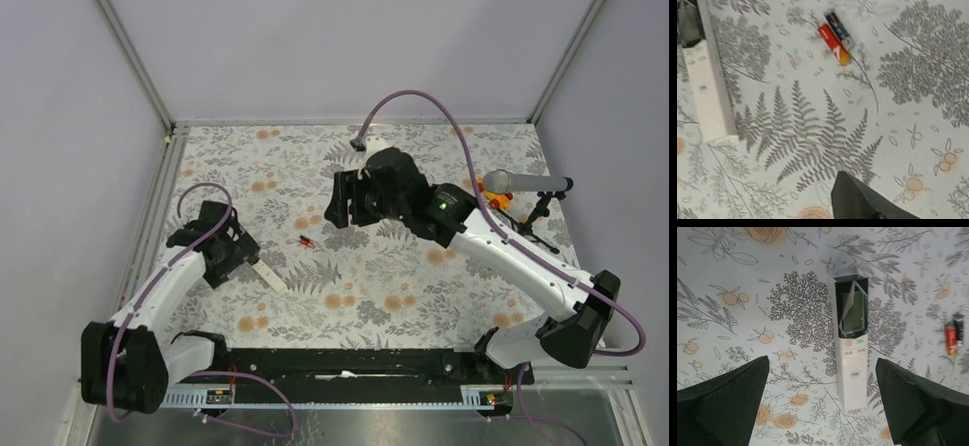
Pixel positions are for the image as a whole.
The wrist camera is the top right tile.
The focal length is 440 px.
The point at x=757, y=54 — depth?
443 mm
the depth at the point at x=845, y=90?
416 mm
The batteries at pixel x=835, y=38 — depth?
414 mm
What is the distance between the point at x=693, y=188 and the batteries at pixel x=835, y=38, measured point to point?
213 mm
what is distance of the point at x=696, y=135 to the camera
455 mm
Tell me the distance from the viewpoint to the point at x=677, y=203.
456 mm
